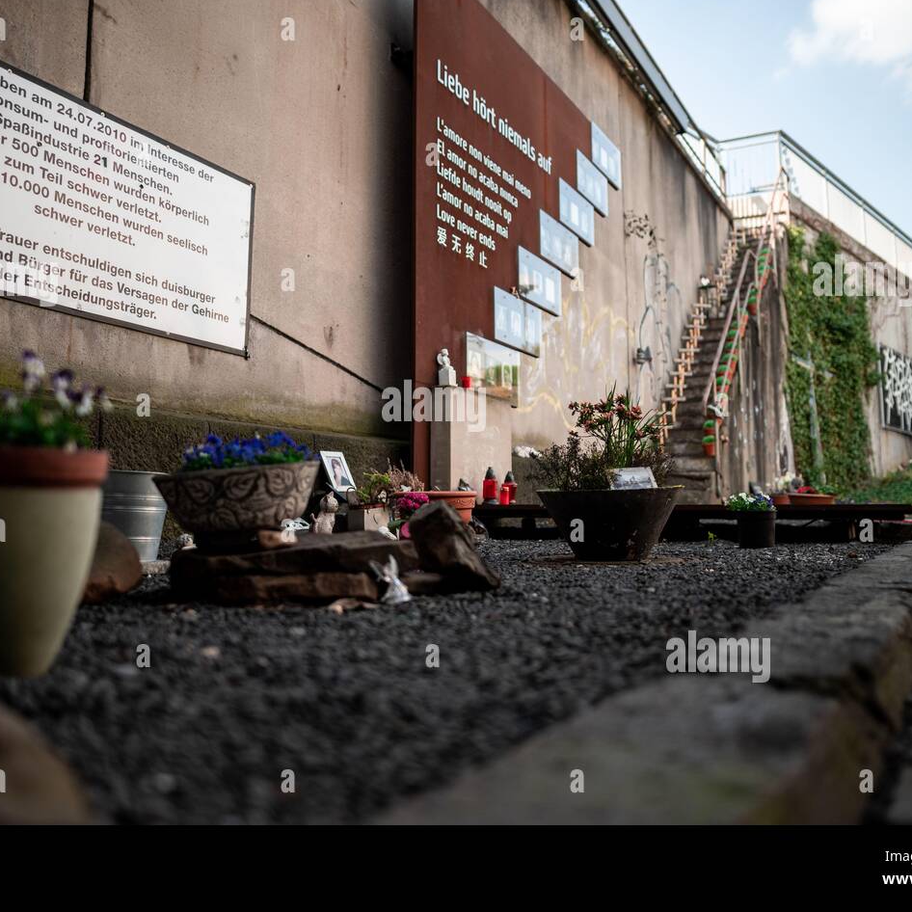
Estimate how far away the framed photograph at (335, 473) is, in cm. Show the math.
Opposite edges: (325, 450), (343, 496)
Actual size ≈ 35.7 cm
Size in pixels = sqrt((343 - 325)^2 + (496 - 450)^2) = 49 px
Focal length ≈ 760 px
Depth = focal length * actual size / size in pixels = 760 * 35.7 / 49 = 553.7 cm
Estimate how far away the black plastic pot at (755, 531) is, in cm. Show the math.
Opposite edges: (737, 529), (775, 529)
Actual size ≈ 26.0 cm
Size in pixels = 775 - 737 = 38 px
Depth = focal length * actual size / size in pixels = 760 * 26.0 / 38 = 520.0 cm
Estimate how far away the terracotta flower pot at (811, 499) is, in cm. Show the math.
Opposite edges: (789, 500), (835, 499)
Actual size ≈ 39.6 cm
Size in pixels = sqrt((835 - 789)^2 + (500 - 499)^2) = 46 px
Depth = focal length * actual size / size in pixels = 760 * 39.6 / 46 = 654.3 cm
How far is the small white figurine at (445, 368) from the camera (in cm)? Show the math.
Opposite edges: (445, 348), (447, 387)
Actual size ≈ 33.3 cm
Size in pixels = sqrt((447 - 445)^2 + (387 - 348)^2) = 39 px
Depth = focal length * actual size / size in pixels = 760 * 33.3 / 39 = 648.9 cm
